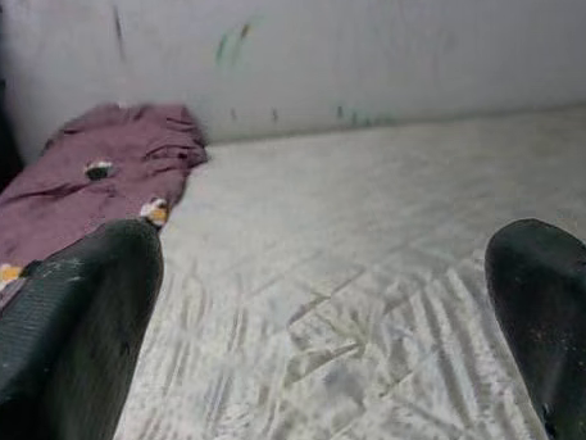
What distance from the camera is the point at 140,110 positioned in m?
1.363

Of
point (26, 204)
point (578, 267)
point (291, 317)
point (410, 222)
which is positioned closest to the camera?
point (578, 267)

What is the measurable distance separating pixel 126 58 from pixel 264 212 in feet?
2.127

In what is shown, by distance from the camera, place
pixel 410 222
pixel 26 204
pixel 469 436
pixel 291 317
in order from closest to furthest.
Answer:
pixel 469 436 < pixel 291 317 < pixel 410 222 < pixel 26 204

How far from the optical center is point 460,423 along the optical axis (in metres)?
0.515

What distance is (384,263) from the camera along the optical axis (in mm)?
792

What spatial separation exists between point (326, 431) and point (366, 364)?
0.104 meters

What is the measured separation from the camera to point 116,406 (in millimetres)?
82

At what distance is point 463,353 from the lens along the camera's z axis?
0.601 m

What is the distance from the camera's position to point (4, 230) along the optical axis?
1025mm

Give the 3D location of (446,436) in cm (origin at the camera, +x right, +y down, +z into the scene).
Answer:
(14.9, 21.0, 50.6)

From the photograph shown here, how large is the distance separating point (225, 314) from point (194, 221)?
1.056 ft

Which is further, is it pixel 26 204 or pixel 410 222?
pixel 26 204

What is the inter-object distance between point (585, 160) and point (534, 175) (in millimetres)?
121

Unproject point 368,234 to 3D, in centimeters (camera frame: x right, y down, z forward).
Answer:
(12.7, 2.4, 87.8)

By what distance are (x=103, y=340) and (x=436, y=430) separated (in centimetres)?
50.7

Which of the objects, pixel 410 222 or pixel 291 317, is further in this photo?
pixel 410 222

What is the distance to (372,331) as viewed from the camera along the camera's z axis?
65.7 cm

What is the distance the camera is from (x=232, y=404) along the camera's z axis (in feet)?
1.902

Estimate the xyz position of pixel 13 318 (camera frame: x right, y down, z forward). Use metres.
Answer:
(-0.035, 0.012, 0.064)

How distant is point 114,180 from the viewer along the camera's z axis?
3.802 ft

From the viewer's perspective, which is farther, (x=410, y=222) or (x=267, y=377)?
(x=410, y=222)

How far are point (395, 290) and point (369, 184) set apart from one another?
14.41 inches
